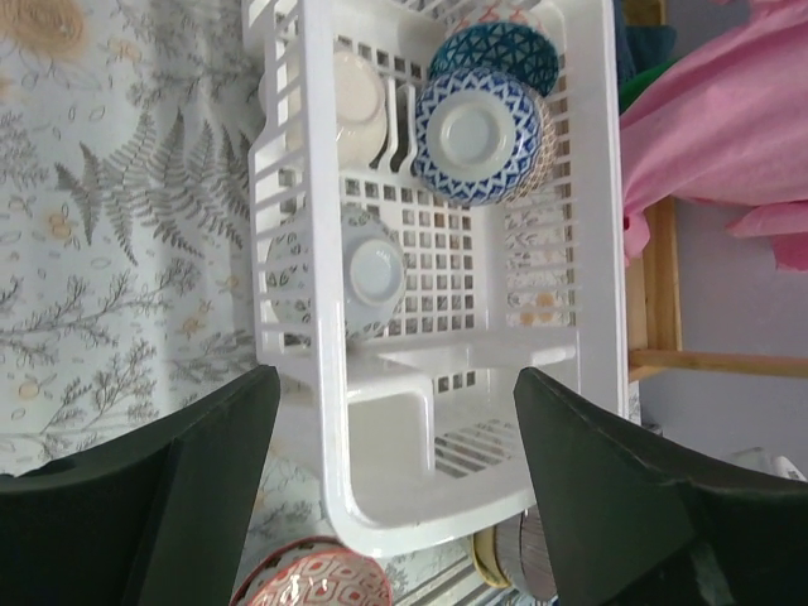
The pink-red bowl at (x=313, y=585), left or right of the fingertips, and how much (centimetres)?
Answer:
My estimate is 5.9 cm left.
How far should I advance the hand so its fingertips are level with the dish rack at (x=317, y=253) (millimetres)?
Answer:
89 mm more.
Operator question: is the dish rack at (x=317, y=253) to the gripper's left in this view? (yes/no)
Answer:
yes
